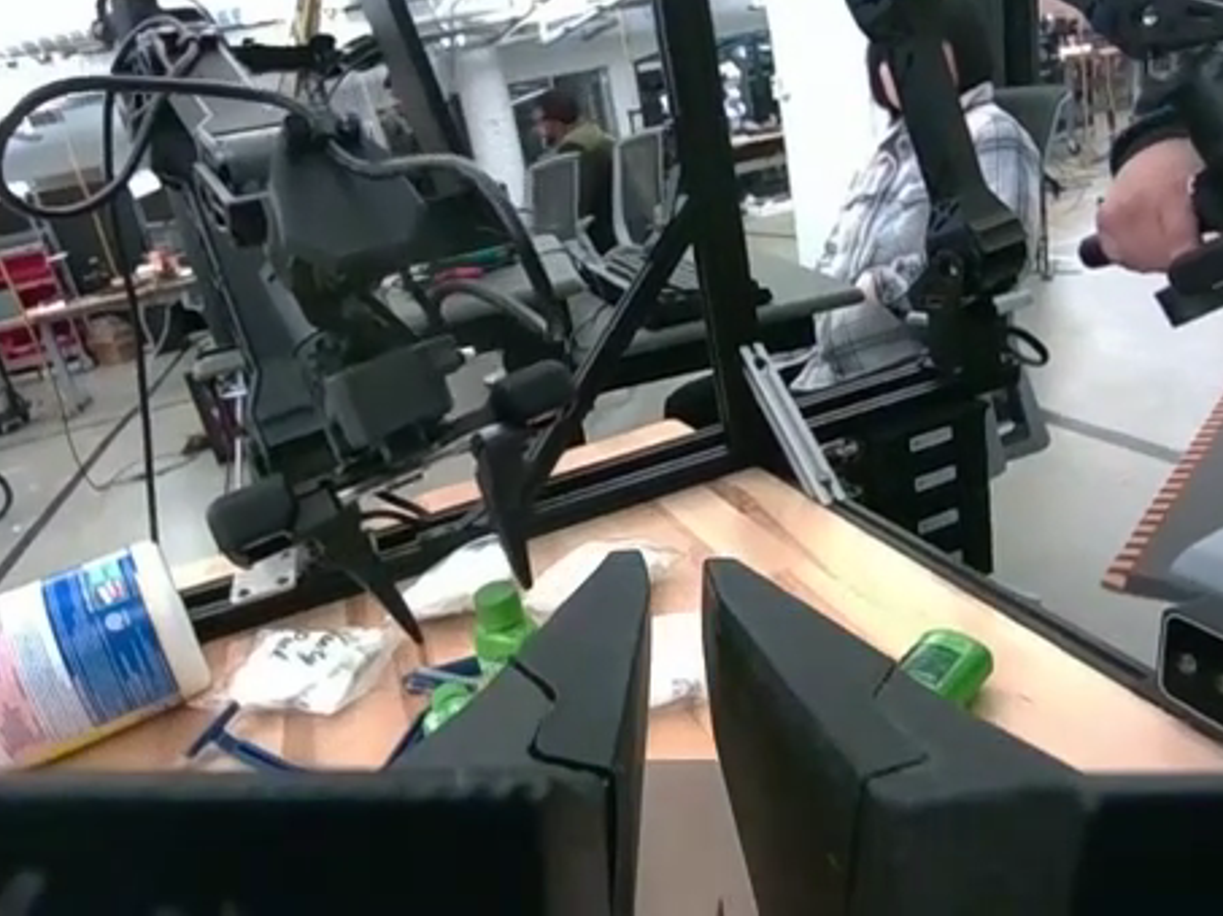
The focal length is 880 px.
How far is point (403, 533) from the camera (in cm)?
72.7
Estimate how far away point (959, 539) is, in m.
0.834
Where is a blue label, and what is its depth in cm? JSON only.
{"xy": [103, 630], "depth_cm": 52.2}
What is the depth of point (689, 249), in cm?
70.9
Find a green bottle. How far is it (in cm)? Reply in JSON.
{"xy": [492, 609], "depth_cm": 42.7}
